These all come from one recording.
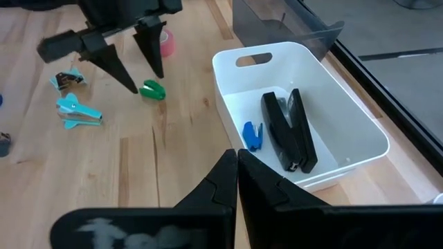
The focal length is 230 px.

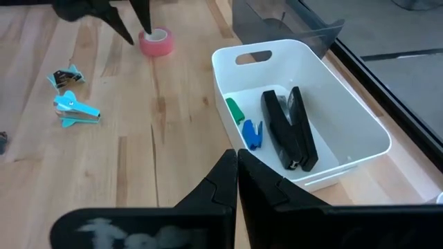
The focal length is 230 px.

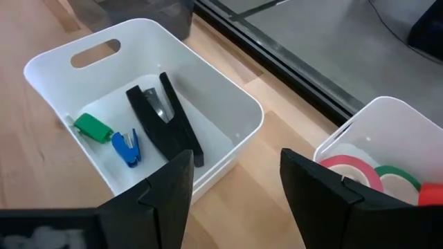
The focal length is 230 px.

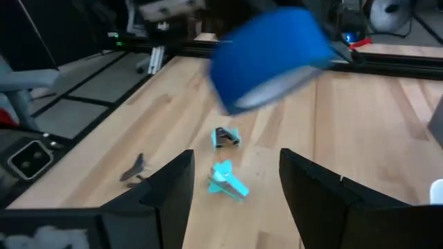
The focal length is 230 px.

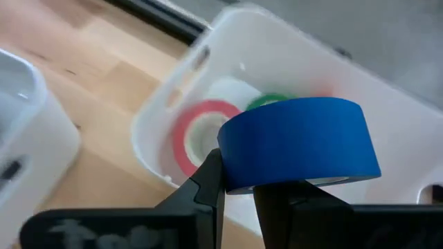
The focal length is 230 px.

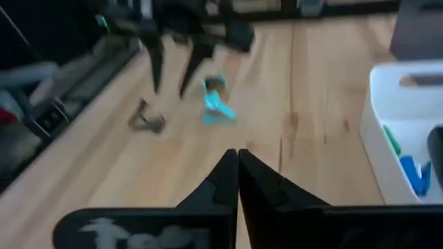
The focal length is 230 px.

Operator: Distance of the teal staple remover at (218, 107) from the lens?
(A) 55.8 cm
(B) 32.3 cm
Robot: B
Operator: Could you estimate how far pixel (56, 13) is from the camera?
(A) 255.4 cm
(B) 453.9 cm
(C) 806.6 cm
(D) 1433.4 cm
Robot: A
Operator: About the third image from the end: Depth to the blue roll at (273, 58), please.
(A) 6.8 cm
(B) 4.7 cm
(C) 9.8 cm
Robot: C
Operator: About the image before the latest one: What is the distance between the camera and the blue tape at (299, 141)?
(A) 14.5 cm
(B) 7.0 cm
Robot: B
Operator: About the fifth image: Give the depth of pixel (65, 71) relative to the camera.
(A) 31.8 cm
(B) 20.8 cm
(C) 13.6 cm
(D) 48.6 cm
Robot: B
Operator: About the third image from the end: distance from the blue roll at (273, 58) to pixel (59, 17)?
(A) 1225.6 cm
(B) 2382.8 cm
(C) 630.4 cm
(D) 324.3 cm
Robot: D
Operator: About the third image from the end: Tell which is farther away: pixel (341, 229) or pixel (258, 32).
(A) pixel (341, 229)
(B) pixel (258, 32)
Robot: B
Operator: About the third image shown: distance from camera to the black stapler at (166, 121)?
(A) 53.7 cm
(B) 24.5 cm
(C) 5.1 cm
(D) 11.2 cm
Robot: B
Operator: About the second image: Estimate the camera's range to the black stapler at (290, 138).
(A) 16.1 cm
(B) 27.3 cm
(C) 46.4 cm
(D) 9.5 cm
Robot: B
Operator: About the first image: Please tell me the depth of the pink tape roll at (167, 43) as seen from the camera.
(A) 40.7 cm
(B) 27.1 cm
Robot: A
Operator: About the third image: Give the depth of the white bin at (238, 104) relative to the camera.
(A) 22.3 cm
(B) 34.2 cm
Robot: A
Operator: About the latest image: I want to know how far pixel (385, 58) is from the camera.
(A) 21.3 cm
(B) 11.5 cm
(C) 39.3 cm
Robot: C
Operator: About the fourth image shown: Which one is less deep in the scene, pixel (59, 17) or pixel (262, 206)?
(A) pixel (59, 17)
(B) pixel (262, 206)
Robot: B
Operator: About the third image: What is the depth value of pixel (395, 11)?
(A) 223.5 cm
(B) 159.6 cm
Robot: A
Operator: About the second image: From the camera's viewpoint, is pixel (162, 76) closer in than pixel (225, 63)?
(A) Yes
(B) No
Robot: B
